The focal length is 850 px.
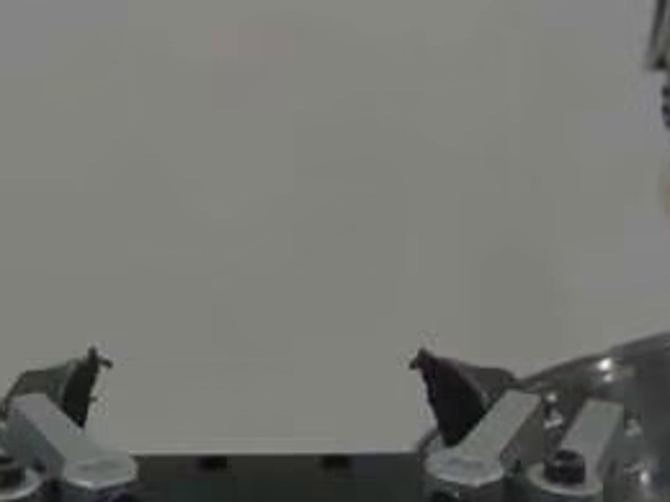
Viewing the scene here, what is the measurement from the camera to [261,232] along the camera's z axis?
24.81 inches

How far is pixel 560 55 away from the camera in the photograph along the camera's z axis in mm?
698

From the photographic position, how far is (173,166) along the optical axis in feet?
1.974

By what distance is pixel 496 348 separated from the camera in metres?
0.697

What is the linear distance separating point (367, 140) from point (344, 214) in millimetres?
60

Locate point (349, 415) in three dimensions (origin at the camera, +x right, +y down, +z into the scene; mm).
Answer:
(8, 123, 663)

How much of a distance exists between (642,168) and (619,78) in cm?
7.6

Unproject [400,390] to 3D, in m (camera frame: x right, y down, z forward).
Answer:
(0.047, 0.105, 0.674)

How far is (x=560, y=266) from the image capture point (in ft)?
2.328

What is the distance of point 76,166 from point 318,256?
193 mm

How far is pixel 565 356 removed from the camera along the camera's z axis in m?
0.716

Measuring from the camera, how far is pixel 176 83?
597 mm

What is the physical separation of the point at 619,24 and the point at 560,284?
216mm

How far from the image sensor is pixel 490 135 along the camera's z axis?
26.98 inches

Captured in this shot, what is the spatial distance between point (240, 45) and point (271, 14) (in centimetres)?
3.4

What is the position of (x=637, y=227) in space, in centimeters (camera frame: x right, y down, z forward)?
(24.2, -2.1, 72.7)

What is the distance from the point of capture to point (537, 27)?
689 mm

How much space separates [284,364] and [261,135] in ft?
0.564
